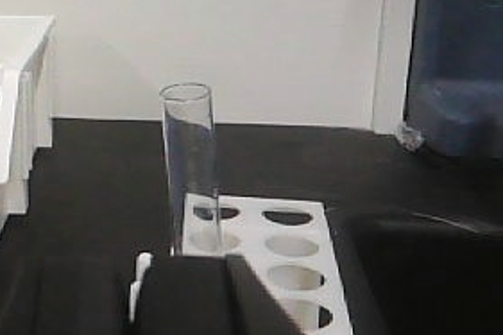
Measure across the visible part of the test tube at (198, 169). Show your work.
True size ~ 1.9 cm
Opposite edges: (168, 171), (216, 168)
Apparent size = sqrt((216 - 168)**2 + (171 - 168)**2) = 48 px
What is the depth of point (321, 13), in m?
0.804
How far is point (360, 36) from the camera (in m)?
0.807
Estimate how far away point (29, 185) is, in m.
0.689
